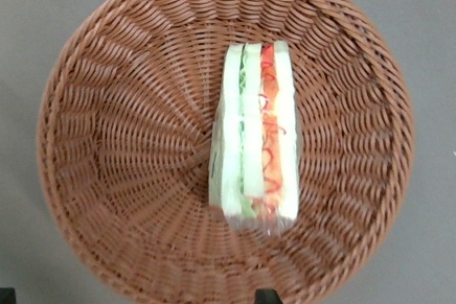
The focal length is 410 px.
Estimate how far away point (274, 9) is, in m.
0.32
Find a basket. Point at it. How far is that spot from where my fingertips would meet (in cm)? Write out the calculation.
Where the fingertips would meet: at (139, 295), depth ≈ 16.3 cm
Basket: at (114, 139), depth ≈ 36.6 cm
Ahead = object depth − fingertip depth = 36.6 − 16.3 = 20.3 cm
Right of the fingertips ≈ -3.7 cm
Down from the fingertips ≈ -7.6 cm
Total distance = √(ahead² + right² + down²) = √(20.3² + (-3.7)² + (-7.6)²) = 22.0 cm
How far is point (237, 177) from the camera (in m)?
0.26
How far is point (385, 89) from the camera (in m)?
0.29
